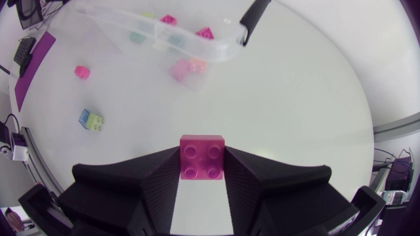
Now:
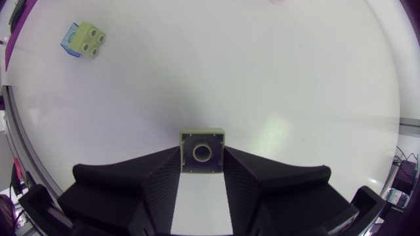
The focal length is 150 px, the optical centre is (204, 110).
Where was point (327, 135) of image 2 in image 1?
hidden
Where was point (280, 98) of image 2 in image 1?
hidden
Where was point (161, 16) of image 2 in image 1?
[132, 110]
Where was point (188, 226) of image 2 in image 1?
hidden
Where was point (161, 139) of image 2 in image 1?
hidden
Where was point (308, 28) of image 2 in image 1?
[223, 101]
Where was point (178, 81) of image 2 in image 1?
[142, 148]
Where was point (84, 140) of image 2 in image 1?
hidden
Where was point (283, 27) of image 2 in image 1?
[201, 108]
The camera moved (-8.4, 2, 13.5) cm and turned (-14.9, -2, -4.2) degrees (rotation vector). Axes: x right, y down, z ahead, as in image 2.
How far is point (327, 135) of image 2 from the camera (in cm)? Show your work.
Same point in image 1: hidden, so can't triangulate
Depth by eye ~ 14.0 cm
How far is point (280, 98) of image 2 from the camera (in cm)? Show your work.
Same point in image 1: hidden, so can't triangulate
Depth by eye ~ 13.6 cm
